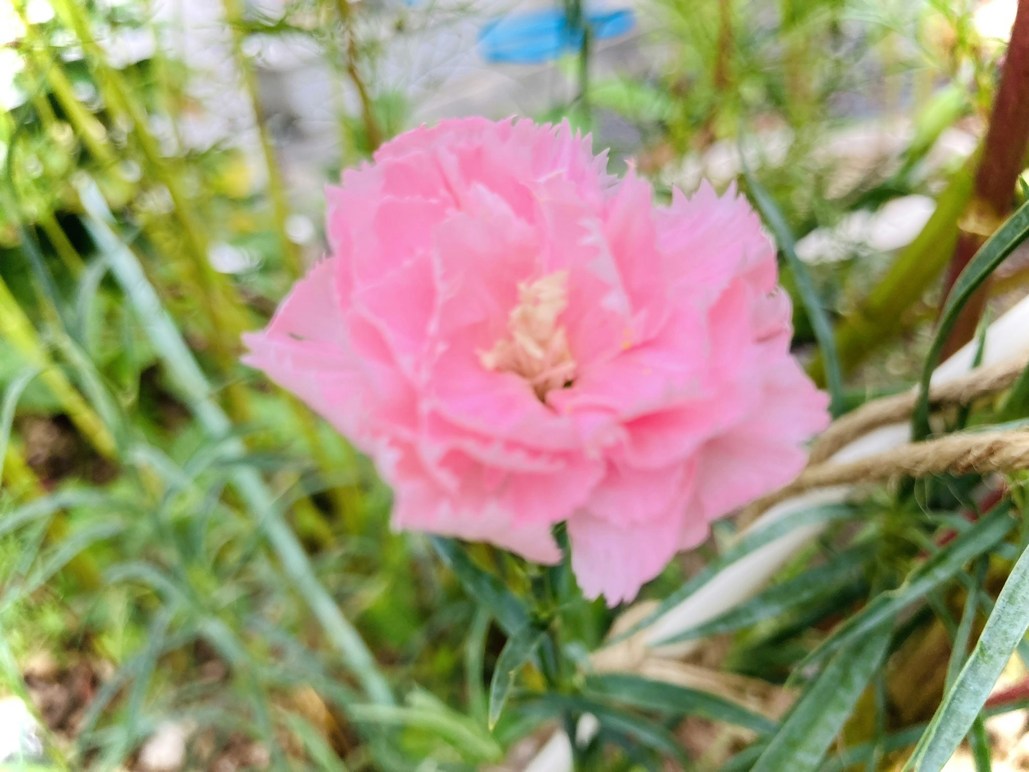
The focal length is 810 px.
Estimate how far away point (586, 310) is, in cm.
8.1
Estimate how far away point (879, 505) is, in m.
0.110
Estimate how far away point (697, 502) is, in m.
0.073
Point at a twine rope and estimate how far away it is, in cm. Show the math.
Position in the image: (906, 405)
Opposite edges: (812, 445), (1028, 358)
Apparent span = √((1028 − 812)² + (445 − 358)²) = 233 px
True span ≈ 3.1 cm
Distance = focal length × true span / apparent span = 810 × 3.1 / 233 = 10.8 cm
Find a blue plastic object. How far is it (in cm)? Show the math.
Position in the image: (546, 35)
Opposite edges: (478, 45), (635, 21)
Apparent span = √((635 − 478)² + (45 − 21)²) = 159 px
True span ≈ 4.8 cm
Distance = focal length × true span / apparent span = 810 × 4.8 / 159 = 24.5 cm
